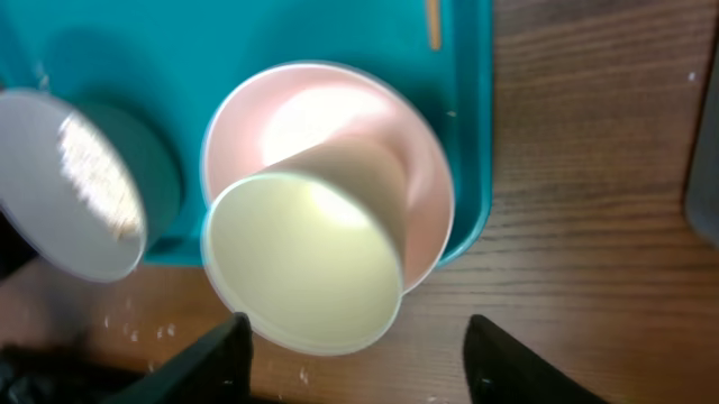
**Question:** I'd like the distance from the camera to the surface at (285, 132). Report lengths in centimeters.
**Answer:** 18.4 centimeters

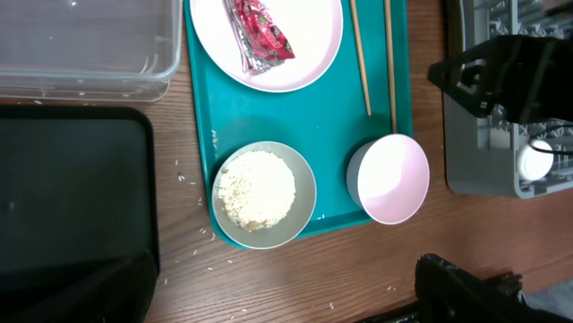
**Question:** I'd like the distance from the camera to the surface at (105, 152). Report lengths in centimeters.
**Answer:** 30.3 centimeters

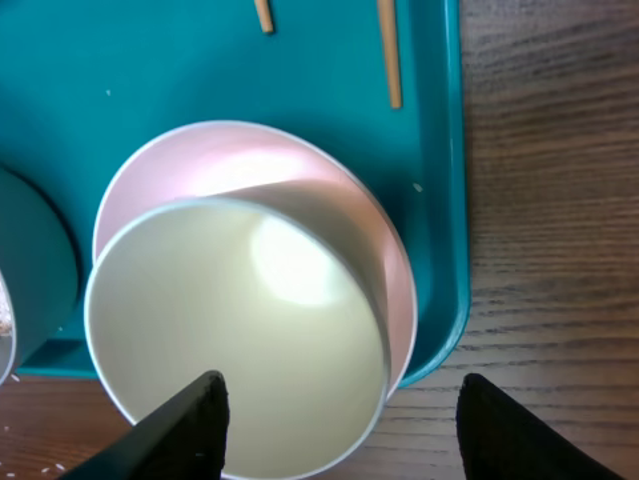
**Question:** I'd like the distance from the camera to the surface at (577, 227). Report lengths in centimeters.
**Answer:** 15.5 centimeters

